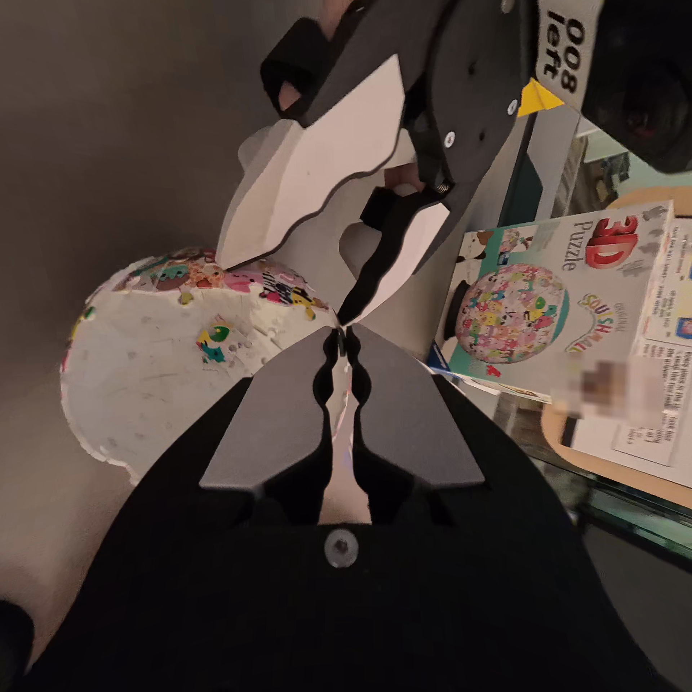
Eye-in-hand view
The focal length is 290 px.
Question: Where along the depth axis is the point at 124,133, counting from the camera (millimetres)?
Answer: about 169 millimetres

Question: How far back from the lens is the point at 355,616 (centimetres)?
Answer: about 4.3 centimetres

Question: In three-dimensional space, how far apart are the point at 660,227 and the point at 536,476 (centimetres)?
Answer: about 32.1 centimetres

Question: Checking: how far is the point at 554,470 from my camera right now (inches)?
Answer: about 150.9 inches

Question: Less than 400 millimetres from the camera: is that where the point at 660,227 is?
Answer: yes

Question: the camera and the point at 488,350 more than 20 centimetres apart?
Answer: yes

